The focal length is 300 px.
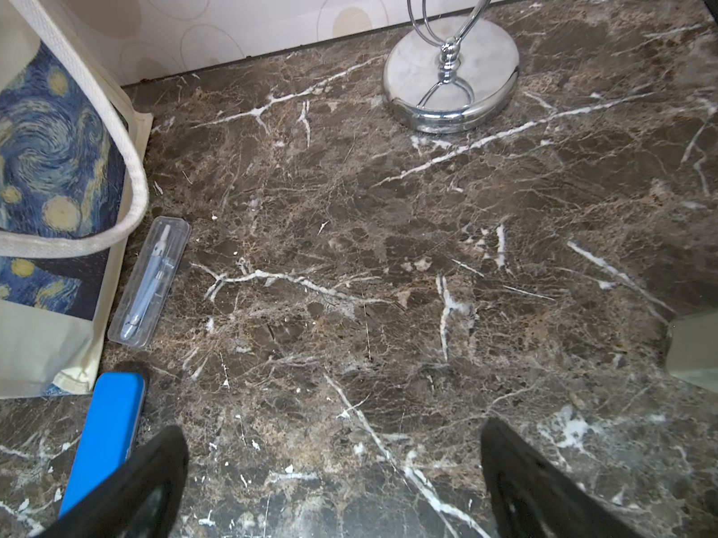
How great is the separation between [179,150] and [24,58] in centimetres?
18.9

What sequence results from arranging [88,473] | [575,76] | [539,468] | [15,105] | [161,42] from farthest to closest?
[161,42], [575,76], [88,473], [15,105], [539,468]

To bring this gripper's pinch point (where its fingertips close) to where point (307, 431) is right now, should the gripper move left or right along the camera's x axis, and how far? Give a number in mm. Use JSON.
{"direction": "left", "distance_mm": 37}

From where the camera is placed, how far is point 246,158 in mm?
364

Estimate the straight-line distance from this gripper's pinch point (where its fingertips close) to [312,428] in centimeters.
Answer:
18.3

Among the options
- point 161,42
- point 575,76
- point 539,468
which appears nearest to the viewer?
point 539,468

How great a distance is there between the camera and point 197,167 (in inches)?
14.64

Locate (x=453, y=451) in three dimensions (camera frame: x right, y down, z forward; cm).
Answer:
(7.1, 13.1, 24.1)

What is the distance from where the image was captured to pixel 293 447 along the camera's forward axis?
0.254 metres

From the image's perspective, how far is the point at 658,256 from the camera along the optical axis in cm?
26.9

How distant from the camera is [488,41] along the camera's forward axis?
0.341 m

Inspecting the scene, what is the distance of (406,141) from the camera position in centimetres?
34.0

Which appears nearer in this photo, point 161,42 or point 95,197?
point 95,197

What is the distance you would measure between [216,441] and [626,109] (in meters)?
0.486

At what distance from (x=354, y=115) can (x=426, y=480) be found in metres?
0.352

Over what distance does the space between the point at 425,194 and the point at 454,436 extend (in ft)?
0.675

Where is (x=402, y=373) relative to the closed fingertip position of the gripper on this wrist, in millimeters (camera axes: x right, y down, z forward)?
(44, 33, 168)

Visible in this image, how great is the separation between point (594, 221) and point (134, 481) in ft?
1.145

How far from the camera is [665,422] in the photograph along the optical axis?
0.233 metres

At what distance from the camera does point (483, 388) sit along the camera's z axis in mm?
253

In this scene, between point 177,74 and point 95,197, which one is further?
point 177,74

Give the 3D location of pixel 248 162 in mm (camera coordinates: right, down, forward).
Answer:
(-139, -124, 362)

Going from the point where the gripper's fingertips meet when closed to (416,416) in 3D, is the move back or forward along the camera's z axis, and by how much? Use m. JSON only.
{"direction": "forward", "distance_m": 0.157}

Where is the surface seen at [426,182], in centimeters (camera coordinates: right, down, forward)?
(6.8, -8.4, 32.0)

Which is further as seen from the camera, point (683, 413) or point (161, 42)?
point (161, 42)

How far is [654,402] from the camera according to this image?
0.237 metres

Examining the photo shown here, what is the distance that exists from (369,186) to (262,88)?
21.9 cm
